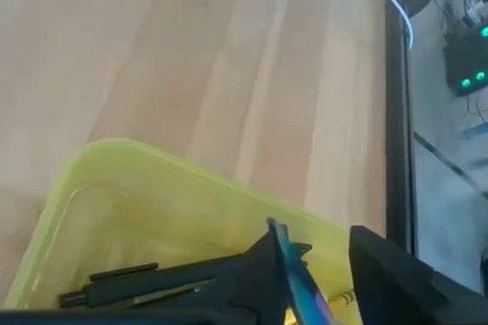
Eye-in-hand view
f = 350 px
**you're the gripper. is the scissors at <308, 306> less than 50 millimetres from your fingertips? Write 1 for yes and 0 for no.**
1

